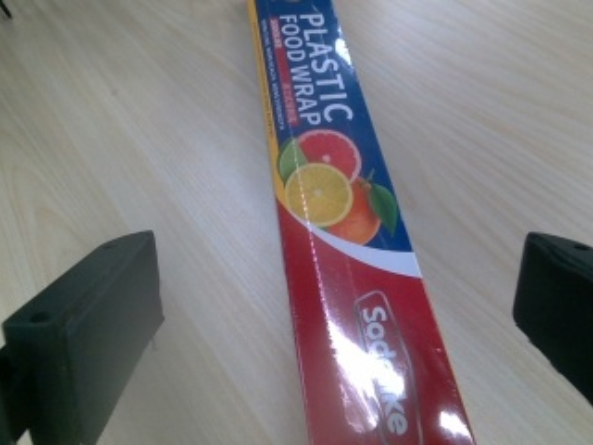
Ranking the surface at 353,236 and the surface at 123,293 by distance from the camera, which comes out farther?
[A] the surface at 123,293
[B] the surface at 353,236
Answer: B
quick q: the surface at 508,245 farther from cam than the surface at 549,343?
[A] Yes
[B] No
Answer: A
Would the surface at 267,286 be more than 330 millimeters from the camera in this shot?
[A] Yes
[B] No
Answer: B
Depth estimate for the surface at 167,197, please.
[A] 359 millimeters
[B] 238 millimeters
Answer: B
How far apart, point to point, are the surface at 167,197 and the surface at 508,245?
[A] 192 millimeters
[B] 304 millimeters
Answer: A
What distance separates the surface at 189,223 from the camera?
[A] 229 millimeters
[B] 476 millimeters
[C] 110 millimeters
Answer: A
